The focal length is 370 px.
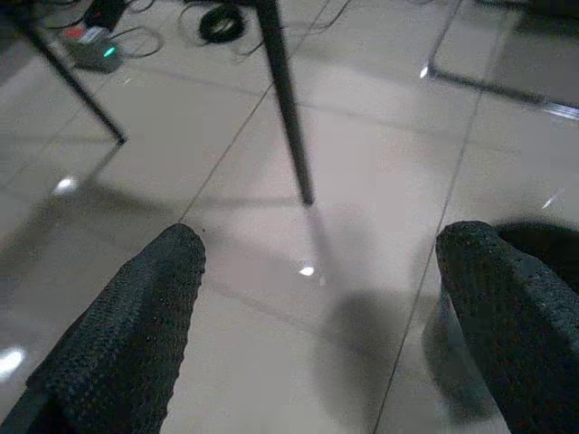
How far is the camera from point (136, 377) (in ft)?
0.206

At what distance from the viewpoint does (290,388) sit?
67.8 cm

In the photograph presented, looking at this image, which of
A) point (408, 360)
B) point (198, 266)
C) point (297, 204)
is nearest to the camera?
point (198, 266)

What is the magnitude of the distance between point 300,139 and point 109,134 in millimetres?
669

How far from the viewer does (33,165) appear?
1.020 metres

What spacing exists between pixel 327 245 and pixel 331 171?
0.637 ft

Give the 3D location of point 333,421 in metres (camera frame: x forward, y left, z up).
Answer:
(0.644, -0.067, -0.363)

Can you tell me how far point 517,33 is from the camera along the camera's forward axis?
1.030 meters

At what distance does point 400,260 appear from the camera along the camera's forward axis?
2.530 ft

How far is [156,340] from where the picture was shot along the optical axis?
2.74 inches

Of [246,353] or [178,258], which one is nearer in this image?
[178,258]

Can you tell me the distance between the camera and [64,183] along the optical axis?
976 millimetres

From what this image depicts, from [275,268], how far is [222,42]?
0.806 metres

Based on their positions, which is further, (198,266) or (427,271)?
(427,271)

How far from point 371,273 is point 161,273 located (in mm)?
724

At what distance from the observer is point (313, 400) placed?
664mm

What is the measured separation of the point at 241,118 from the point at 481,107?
62.8 cm

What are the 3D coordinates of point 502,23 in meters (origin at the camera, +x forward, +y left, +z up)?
(1.059, -0.600, 0.562)

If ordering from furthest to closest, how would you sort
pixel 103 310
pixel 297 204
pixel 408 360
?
pixel 297 204 > pixel 408 360 > pixel 103 310

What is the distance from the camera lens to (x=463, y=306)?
8.6 centimetres

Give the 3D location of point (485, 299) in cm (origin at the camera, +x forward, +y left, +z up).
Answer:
(7.8, -4.0, -1.8)

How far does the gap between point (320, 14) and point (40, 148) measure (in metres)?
0.951

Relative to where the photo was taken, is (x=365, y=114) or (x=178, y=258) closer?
(x=178, y=258)
